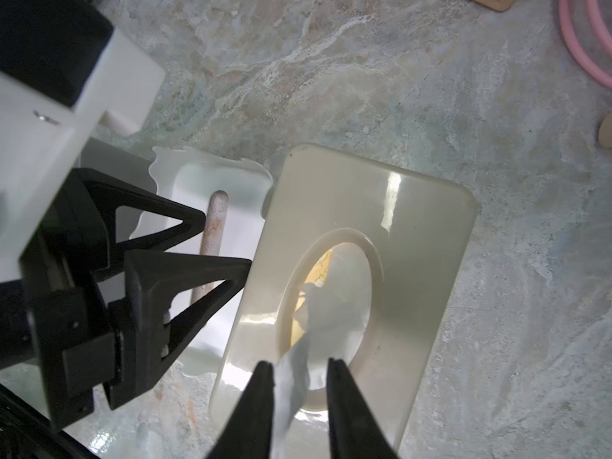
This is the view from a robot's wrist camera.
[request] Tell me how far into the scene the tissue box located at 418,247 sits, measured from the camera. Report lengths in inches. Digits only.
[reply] 5.7
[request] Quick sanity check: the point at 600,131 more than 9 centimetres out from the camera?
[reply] yes
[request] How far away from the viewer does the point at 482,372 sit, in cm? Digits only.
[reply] 21.5
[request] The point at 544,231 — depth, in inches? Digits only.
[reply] 8.3
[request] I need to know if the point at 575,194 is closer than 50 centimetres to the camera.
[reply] yes
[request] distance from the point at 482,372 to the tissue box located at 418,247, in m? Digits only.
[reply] 0.146
